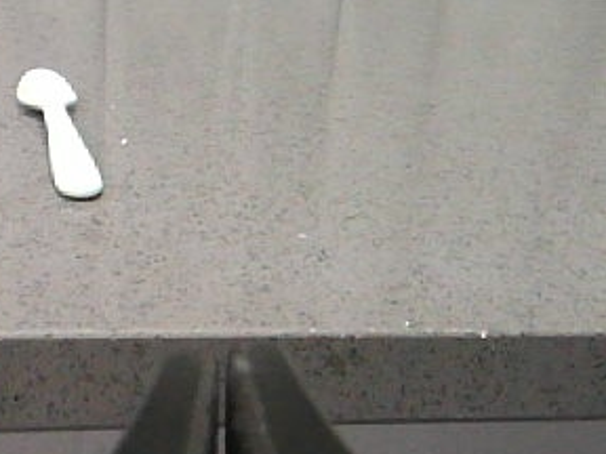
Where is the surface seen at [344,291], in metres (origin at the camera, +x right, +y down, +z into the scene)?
(0.016, 0.025, 0.419)

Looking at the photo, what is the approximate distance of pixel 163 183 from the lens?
1.621 ft

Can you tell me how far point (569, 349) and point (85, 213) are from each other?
0.207m

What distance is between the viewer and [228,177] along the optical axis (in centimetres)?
51.1

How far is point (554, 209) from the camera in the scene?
20.81 inches

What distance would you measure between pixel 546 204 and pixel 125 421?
0.817 ft

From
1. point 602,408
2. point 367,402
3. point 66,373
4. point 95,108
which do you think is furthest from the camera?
point 95,108

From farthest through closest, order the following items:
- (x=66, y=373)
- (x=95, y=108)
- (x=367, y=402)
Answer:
(x=95, y=108)
(x=367, y=402)
(x=66, y=373)

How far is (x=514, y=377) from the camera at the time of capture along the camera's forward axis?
16.44 inches

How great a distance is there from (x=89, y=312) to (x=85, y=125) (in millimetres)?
200

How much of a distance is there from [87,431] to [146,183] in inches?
5.58

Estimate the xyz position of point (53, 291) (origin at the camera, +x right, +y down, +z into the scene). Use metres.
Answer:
(-0.093, 0.024, 0.387)

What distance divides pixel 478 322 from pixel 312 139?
197 mm

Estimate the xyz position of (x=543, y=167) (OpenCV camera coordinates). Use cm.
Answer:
(13.1, -3.3, 58.3)

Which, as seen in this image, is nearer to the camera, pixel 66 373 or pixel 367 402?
pixel 66 373

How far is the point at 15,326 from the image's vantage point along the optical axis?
1.187 feet

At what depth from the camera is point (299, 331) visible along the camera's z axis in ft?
1.269

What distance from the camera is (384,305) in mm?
414

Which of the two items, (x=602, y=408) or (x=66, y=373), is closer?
(x=66, y=373)

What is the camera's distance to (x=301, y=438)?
0.097 meters

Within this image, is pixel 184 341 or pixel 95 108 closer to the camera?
pixel 184 341

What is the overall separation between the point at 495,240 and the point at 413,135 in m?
0.135

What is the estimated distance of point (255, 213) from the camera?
0.477m
